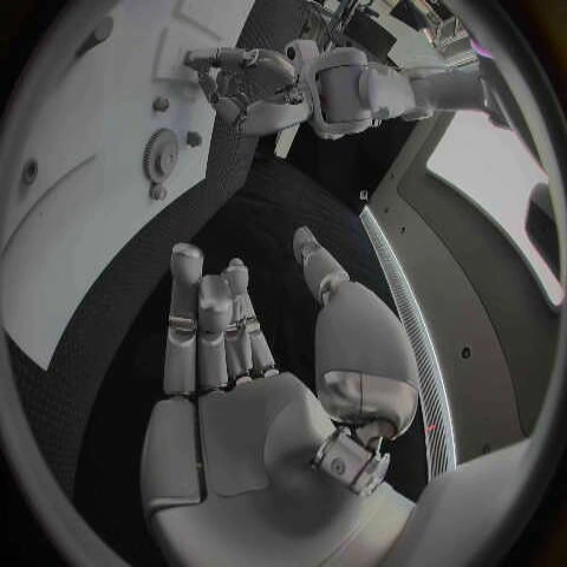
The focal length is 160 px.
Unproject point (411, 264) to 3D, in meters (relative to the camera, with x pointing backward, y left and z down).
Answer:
(-1.194, -1.248, -0.140)

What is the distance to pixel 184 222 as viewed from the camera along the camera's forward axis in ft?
1.02

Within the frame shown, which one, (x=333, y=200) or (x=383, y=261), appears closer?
(x=383, y=261)

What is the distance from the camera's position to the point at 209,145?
0.26 meters

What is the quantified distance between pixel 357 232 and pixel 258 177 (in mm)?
1300

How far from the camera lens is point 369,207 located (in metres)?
2.16

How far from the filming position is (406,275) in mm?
1231

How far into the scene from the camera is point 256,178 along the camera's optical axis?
143.3cm

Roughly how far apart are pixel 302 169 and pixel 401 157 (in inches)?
55.79

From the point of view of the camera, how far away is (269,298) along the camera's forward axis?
81.9cm

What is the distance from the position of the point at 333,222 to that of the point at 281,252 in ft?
3.00

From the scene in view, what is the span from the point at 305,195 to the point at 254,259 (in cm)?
113.2

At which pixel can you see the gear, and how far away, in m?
(160, 155), 0.142 m

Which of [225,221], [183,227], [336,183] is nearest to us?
[183,227]

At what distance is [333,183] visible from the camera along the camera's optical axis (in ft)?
7.04

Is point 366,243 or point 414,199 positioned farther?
point 366,243

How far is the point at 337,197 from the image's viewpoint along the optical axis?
2.23 meters

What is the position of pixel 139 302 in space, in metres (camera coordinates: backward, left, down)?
(-0.229, 0.258, 0.030)
